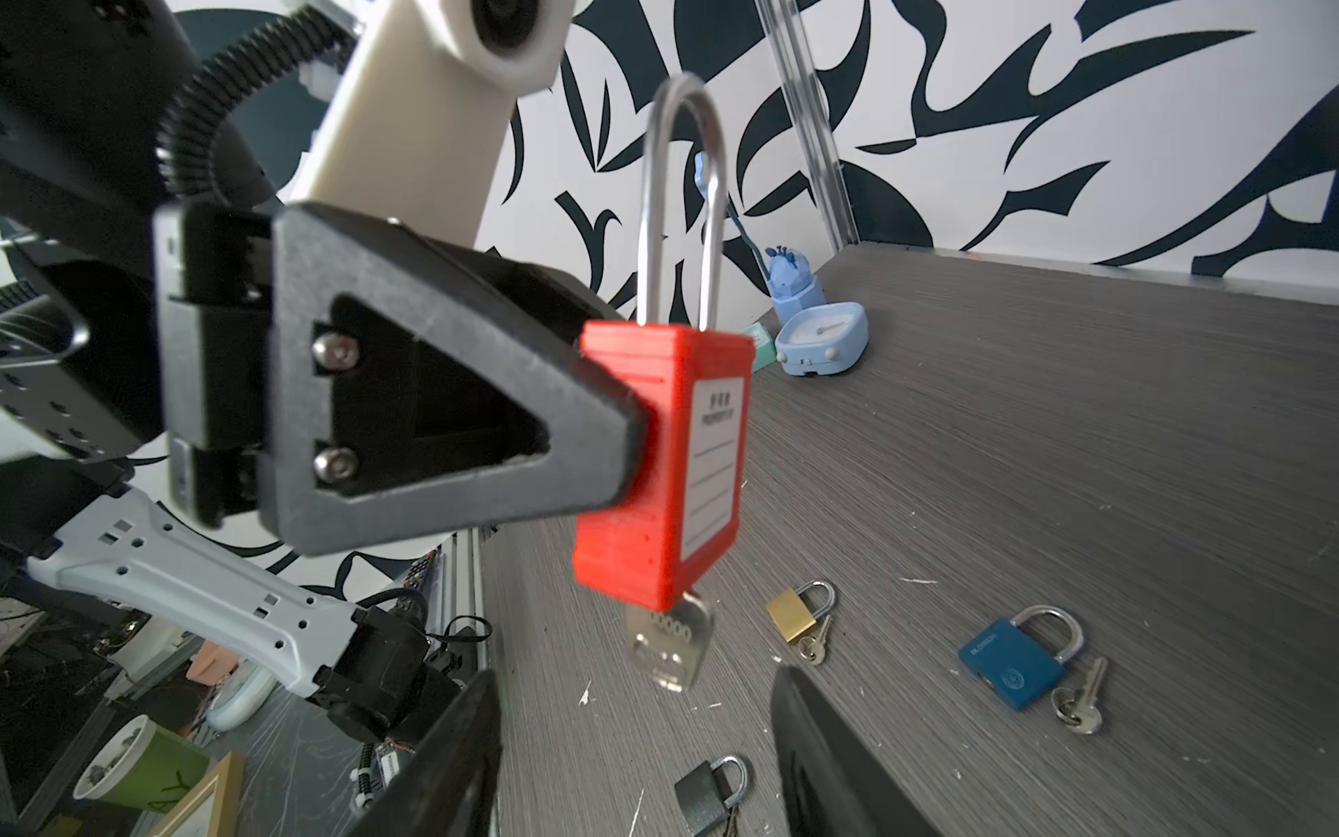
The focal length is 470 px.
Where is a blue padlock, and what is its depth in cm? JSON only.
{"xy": [1001, 655], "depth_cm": 27.7}
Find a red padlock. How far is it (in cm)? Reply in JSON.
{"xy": [648, 545], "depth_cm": 7.8}
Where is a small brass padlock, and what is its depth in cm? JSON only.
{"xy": [788, 608], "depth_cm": 37.0}
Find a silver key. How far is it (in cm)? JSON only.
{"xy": [811, 646], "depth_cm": 34.8}
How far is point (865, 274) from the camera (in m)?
0.648
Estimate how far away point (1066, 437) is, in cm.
35.8
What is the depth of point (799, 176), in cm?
73.2
